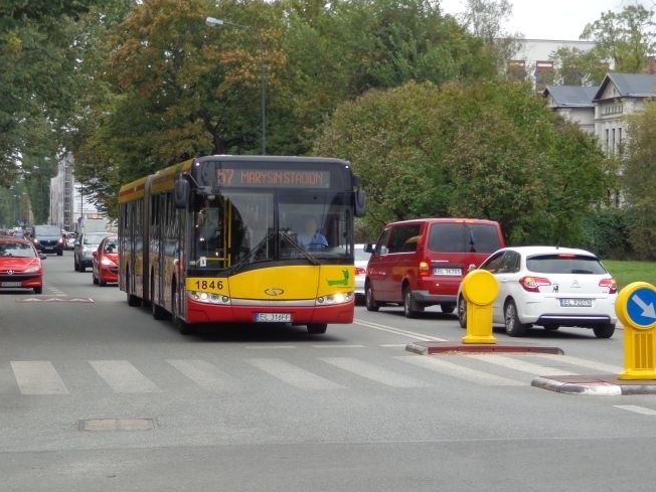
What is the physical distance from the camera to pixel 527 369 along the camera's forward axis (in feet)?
56.0

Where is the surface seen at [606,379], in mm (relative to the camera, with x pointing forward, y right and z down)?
(14959, 2906, 1398)

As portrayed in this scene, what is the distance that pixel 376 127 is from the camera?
2115 inches

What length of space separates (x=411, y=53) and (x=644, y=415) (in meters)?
57.2

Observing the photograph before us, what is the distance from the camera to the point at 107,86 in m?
50.9

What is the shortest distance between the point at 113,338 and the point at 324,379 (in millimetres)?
7148

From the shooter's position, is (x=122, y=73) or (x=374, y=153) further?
(x=122, y=73)

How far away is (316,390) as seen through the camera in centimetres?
1476

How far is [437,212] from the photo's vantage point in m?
48.3

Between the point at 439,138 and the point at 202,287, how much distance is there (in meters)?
29.3

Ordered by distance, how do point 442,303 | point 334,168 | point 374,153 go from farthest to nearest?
point 374,153 → point 442,303 → point 334,168

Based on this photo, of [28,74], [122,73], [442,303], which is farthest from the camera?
[122,73]

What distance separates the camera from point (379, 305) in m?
32.0

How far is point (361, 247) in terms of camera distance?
36070mm

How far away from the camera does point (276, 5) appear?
75148 millimetres

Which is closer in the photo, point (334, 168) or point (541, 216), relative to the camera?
point (334, 168)

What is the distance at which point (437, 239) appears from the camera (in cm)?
2805

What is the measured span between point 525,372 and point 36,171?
5304 centimetres

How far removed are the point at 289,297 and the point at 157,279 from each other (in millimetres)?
5664

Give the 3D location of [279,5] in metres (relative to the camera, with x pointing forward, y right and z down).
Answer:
(77.09, -2.62, -12.92)

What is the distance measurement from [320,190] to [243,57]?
42201 mm

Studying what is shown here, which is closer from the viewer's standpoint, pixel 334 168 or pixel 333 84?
pixel 334 168

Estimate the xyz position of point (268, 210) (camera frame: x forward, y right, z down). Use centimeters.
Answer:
(2125, -89, -52)
